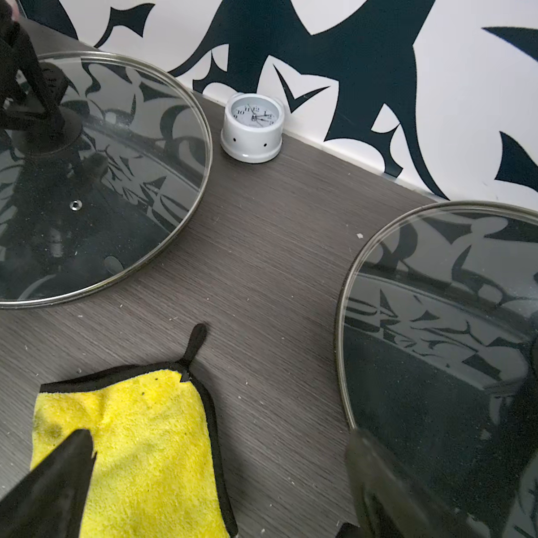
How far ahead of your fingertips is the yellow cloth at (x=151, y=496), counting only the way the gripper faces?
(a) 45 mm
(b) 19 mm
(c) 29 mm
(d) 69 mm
(d)
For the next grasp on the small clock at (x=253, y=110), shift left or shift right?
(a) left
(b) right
(b)
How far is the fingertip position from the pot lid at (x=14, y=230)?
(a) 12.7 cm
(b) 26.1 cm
(b)
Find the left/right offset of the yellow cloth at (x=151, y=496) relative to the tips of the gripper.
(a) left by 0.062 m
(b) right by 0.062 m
(a)
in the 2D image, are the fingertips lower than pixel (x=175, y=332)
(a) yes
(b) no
(a)
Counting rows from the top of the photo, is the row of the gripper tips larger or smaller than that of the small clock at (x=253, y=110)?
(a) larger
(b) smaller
(a)
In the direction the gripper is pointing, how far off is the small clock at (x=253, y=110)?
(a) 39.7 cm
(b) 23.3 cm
(a)
